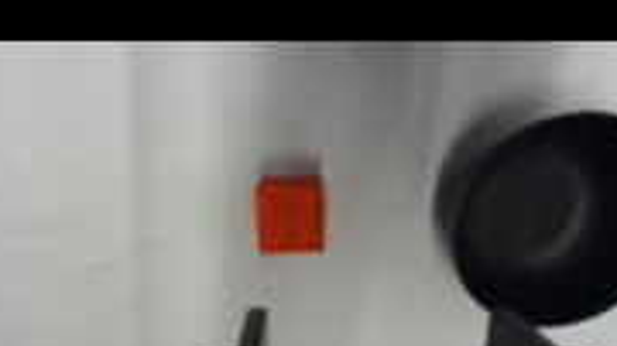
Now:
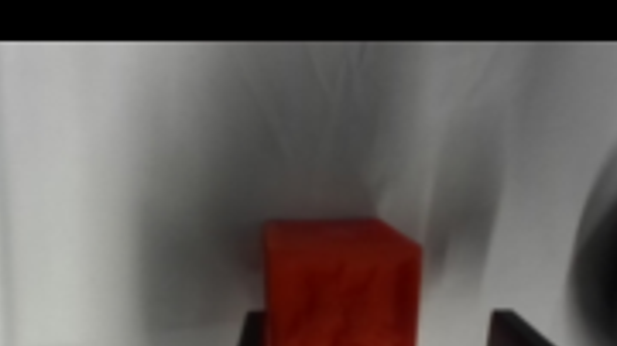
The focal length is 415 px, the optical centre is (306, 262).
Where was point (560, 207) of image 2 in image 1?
[424, 171]
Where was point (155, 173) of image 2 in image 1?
[214, 153]
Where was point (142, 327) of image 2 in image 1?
[207, 229]
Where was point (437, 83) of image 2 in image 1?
[351, 108]
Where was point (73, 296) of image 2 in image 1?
[176, 213]
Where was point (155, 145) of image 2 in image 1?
[214, 140]
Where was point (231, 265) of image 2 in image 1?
[250, 199]
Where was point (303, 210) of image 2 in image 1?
[285, 172]
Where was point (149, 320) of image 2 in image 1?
[210, 226]
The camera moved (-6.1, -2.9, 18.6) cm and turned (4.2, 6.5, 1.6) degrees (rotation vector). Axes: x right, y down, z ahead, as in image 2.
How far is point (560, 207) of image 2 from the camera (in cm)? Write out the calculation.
In image 1: (424, 171)
Lens distortion: small
With the camera's turn undone = (424, 171) rotated by (-4.2, -6.5, -1.6) degrees = (371, 202)
Parallax in x = 371 - 560 = -189 px
Pixels from centre = 371 - 306 = 65 px
Depth = (focal length * move right - pixels from centre * move ahead) / parallax = (415 * (-6.1) - 65 * 18.6) / (-189) = (-2531.5 - 1209) / (-189) = -3740.5 / (-189) = 19.8 cm
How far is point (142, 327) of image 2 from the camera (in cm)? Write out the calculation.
In image 1: (207, 229)
Lens distortion: small
With the camera's turn undone = (207, 229) rotated by (-4.2, -6.5, -1.6) degrees = (156, 262)
Parallax in y = 262 - 327 = -65 px
Pixels from centre = 262 - 262 = 0 px
Depth = (focal length * move down - pixels from centre * move ahead) / parallax = (415 * (-2.9) - 0 * 18.6) / (-65) = (-1203.5 - 0) / (-65) = -1203.5 / (-65) = 18.5 cm
